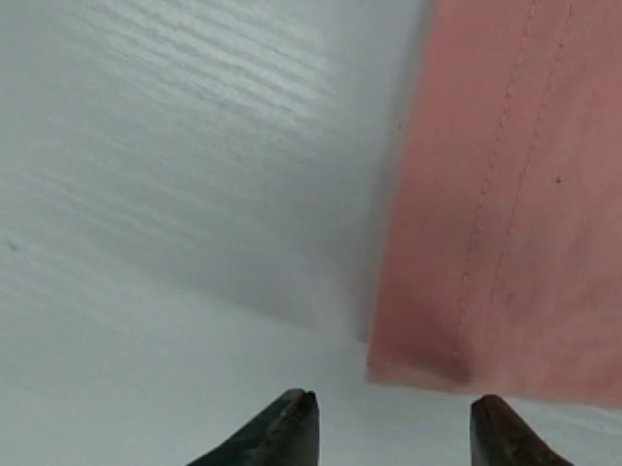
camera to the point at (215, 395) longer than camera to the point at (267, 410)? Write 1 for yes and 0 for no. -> 1
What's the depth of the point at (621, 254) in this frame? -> approximately 142 mm
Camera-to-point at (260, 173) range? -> approximately 152 mm
